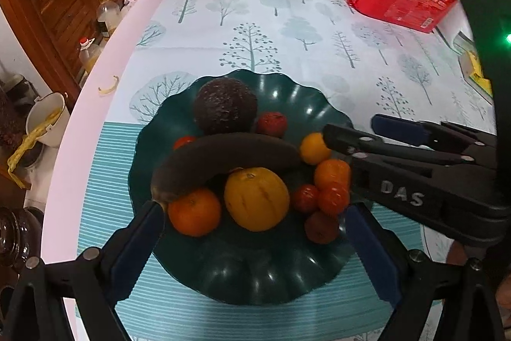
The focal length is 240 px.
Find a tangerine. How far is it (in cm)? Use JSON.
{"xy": [194, 211], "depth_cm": 17.5}
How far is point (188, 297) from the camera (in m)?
0.17
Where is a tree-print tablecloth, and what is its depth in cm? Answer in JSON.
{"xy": [292, 32], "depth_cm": 35.1}
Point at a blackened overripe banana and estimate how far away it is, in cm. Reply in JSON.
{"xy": [222, 160], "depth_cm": 18.5}
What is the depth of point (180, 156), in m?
0.17
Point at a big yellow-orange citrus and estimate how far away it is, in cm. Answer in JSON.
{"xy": [256, 199], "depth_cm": 16.8}
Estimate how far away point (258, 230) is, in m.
0.18
